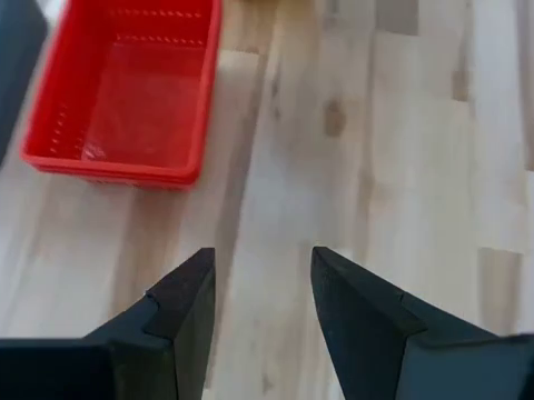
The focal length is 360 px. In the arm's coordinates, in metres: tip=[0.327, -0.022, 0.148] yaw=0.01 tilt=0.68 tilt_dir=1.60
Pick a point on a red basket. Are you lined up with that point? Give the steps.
Red basket: pixel (127, 100)
Spot straight below the gripper: (253, 301)
Error right in the picture ~ -0.105 m
Error up in the picture ~ 0.166 m
Picture right, in the arm's axes = (cos(yaw), sin(yaw)) = (cos(0.01), sin(0.01)) = (1.000, 0.010)
Picture up, in the arm's axes = (-sin(yaw), cos(yaw)) = (-0.010, 1.000)
Move = error right * picture right + error up * picture up = -0.105 * (1.000, 0.010) + 0.166 * (-0.010, 1.000) = (-0.107, 0.165) m
Target = tip + move = (0.327, -0.022) + (-0.107, 0.165) = (0.220, 0.143) m
Distance to move = sqrt((-0.107)**2 + 0.165**2) = 0.197 m
Lined up (within 0.02 m)? 0.197 >= 0.02, so no
